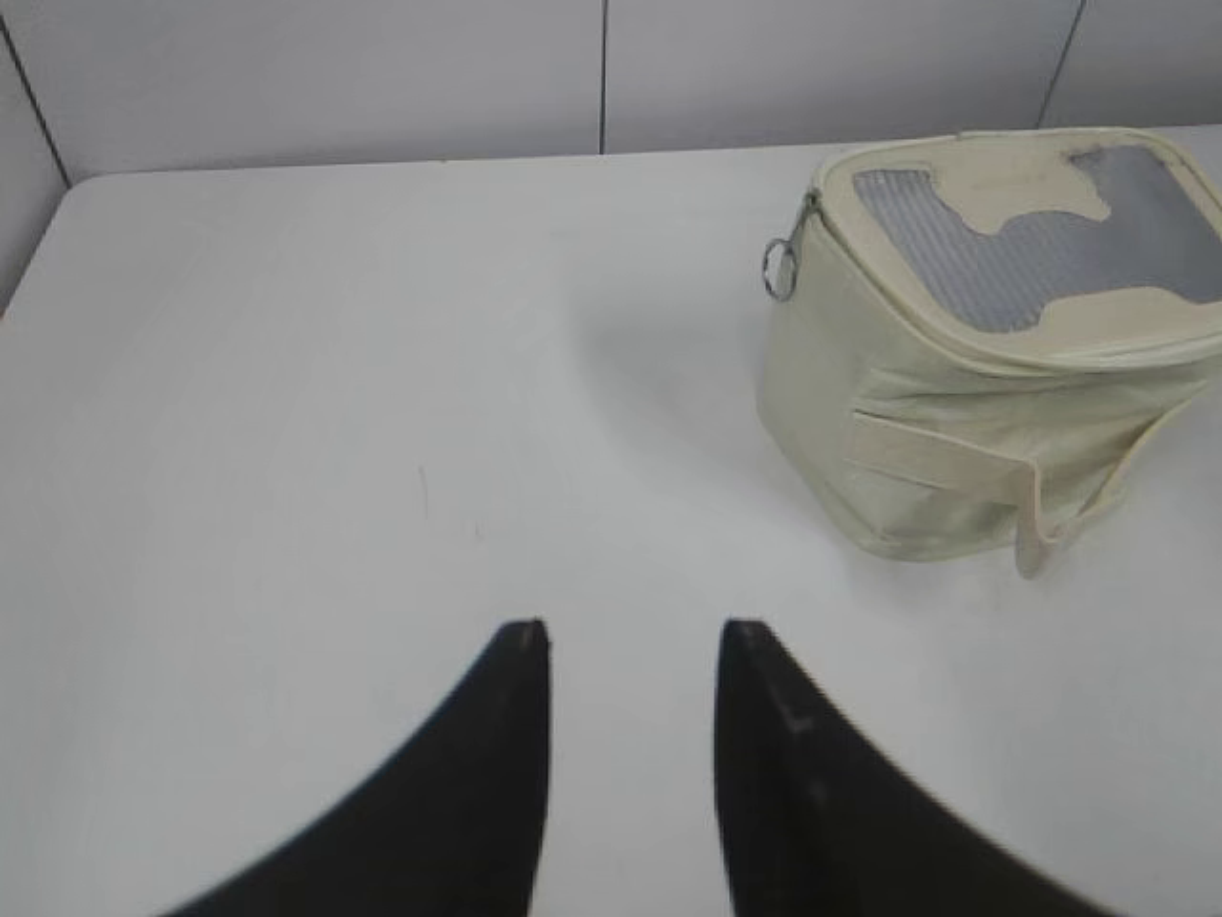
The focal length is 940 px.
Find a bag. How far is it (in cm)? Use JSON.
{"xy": [999, 314], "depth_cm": 35.7}
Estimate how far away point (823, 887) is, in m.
0.067
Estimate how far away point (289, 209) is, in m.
0.632
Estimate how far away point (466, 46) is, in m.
0.646
